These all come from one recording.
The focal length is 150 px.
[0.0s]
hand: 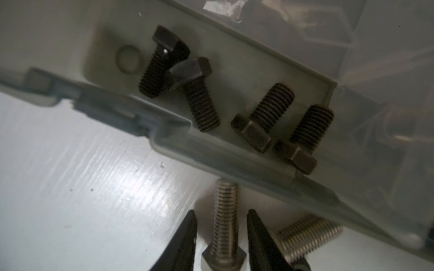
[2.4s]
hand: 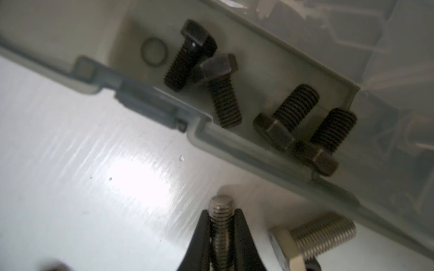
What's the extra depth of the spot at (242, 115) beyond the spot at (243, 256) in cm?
3.7 cm
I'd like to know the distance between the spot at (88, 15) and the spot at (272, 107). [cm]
11.4 cm
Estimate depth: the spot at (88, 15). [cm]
8.2 cm
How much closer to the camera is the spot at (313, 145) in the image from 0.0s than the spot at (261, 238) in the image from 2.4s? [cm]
2.0 cm
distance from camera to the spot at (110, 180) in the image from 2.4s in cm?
9.1 cm
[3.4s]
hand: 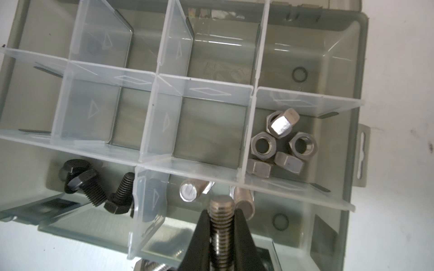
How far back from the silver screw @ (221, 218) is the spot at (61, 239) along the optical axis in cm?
8.8 cm
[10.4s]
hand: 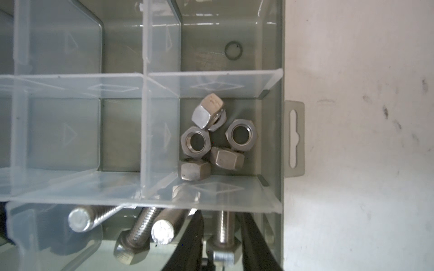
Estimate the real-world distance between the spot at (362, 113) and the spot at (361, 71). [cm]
3.4 cm
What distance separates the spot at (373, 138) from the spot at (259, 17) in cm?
13.4 cm
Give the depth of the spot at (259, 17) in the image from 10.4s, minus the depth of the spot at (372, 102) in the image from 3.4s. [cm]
-2.7 cm
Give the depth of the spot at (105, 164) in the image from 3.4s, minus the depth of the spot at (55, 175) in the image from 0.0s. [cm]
7.8 cm
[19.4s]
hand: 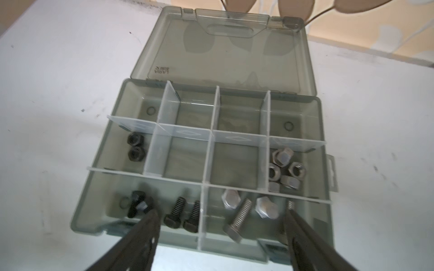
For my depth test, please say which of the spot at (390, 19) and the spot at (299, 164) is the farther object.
the spot at (390, 19)
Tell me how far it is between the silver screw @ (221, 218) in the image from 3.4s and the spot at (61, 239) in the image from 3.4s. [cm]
20.6 cm
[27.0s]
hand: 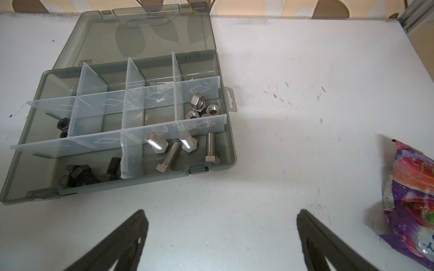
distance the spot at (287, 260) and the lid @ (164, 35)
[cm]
46.2 cm
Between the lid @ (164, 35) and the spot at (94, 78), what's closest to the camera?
the spot at (94, 78)
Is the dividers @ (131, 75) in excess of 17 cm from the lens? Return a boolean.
true
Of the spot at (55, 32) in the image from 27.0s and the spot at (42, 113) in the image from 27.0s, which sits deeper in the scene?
the spot at (55, 32) in the image from 27.0s
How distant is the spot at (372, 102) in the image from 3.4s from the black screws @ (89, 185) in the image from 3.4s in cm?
29.6 cm
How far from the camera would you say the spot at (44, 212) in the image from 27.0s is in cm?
22.3 cm
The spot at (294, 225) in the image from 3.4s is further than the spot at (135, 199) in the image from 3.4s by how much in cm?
4.2 cm
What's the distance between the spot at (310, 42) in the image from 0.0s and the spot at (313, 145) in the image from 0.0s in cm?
6.0 cm
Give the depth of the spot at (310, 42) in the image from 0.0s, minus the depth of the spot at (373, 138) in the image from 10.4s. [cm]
-3.3 cm
